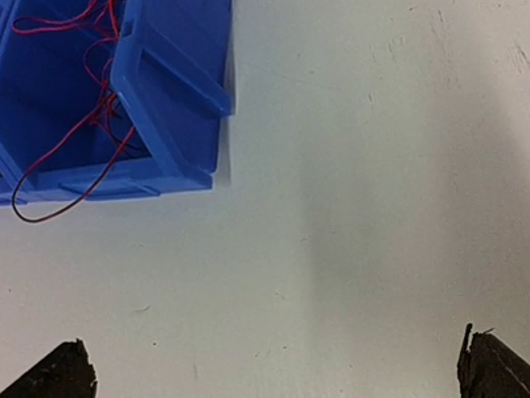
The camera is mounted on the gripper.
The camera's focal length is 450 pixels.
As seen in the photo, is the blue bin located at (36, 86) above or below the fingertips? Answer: Above.
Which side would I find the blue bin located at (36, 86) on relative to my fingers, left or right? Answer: Left.
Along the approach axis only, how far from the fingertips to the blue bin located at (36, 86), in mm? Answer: Roughly 247 mm.
